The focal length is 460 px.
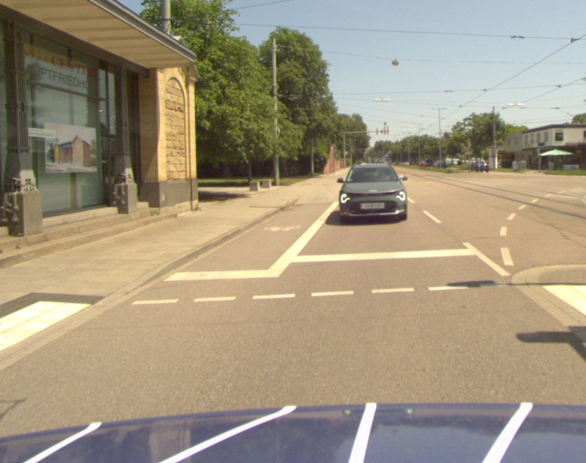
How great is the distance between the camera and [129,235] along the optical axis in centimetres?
1125

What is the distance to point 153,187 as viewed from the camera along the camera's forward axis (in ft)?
43.9

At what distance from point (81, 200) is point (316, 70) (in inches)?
1388

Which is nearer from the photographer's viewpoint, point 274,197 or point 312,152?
point 274,197

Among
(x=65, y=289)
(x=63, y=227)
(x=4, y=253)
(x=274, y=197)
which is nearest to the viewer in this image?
(x=65, y=289)

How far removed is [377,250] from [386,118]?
51.8 m

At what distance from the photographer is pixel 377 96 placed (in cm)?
4791

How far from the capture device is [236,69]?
64.4 feet

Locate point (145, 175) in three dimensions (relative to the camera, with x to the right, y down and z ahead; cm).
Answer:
(-388, -160, 1336)

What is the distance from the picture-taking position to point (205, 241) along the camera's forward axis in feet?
34.6

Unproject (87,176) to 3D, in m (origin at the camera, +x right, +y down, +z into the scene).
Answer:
(-4.48, -1.31, 11.24)

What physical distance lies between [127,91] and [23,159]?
4889 millimetres

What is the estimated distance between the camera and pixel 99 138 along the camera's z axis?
1186 centimetres

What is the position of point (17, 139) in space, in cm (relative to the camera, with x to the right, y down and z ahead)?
(-450, -161, 853)

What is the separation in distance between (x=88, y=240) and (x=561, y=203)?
1382 cm

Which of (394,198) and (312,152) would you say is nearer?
(394,198)

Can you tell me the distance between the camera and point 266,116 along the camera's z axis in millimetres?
21999

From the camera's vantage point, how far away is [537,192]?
1896 cm

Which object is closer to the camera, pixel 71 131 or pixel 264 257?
pixel 264 257

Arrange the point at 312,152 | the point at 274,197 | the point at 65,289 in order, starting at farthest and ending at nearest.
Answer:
the point at 312,152, the point at 274,197, the point at 65,289

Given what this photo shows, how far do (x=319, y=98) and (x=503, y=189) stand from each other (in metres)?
28.8

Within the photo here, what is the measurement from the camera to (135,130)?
1323 centimetres

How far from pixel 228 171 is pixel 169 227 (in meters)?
35.1
